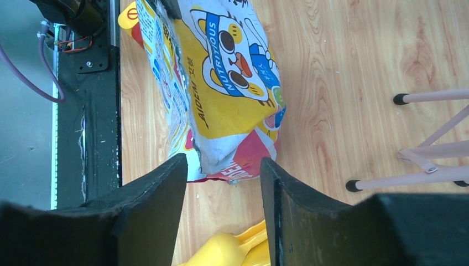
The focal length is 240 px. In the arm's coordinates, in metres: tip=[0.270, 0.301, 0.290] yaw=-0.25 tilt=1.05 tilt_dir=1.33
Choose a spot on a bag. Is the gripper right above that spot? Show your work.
Bag: pixel (232, 83)
Spot straight below the gripper: (225, 162)
Offset right in the image ≈ 0.005 m
Offset up in the image ≈ 0.074 m
Image right, in the arm's axes = (cos(yaw), sin(yaw)) = (cos(-0.25), sin(-0.25)) = (0.969, -0.247)
Image up, in the arm's axes = (-sin(yaw), cos(yaw)) = (0.247, 0.969)
Move = offset right × image right + offset up × image up = 0.005 × (0.969, -0.247) + 0.074 × (0.247, 0.969) = (0.023, 0.070) m
New position = tip + move = (0.270, 0.301) + (0.023, 0.070) = (0.293, 0.371) m
Distance to move = √(0.023² + 0.070²) = 0.074 m
Lined up (within 0.02 m)? 0.074 ≥ 0.02, so no
